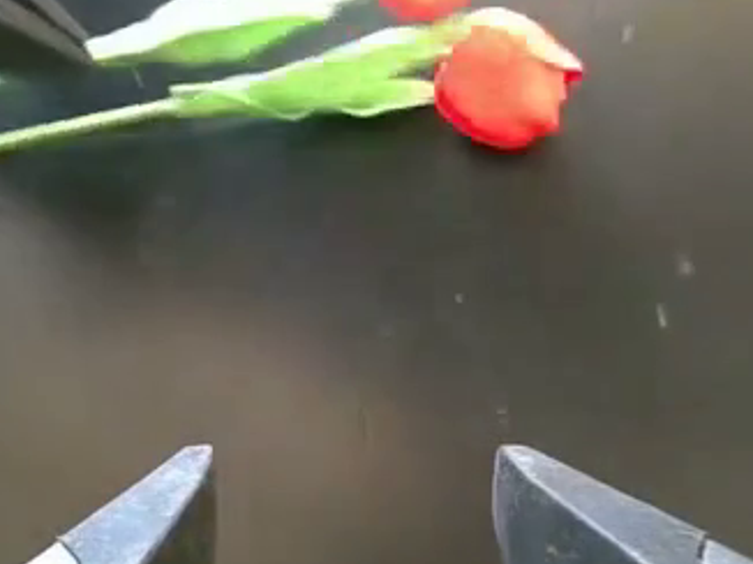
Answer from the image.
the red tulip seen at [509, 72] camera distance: 27 cm
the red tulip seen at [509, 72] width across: 4 cm
